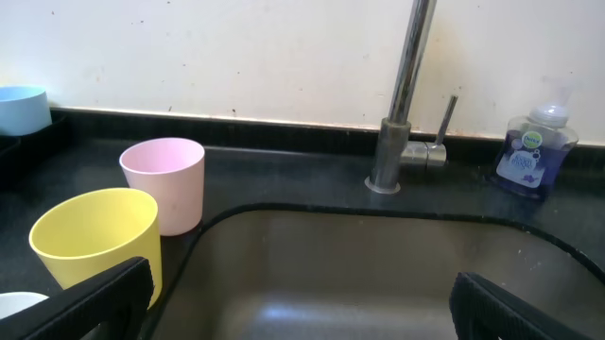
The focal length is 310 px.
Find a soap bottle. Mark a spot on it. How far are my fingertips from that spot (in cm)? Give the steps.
Where the fingertips would meet: at (301, 282), depth: about 9.7 cm
Soap bottle: at (534, 150), depth: about 42.0 cm
Ahead = object depth - fingertip depth = 42.0 - 9.7 = 32.3 cm
Right of the fingertips: about 31.9 cm
Down from the fingertips: about -6.5 cm
Distance = sqrt(ahead^2 + right^2 + down^2) = sqrt(32.3^2 + 31.9^2 + (-6.5)^2) = 45.9 cm
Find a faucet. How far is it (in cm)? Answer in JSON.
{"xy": [406, 94], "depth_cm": 36.7}
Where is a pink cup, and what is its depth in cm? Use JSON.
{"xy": [167, 184], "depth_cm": 27.5}
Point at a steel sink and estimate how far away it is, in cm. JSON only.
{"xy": [379, 274], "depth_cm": 42.1}
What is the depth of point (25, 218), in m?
0.326
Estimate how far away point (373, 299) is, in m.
0.441
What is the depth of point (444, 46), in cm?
44.2
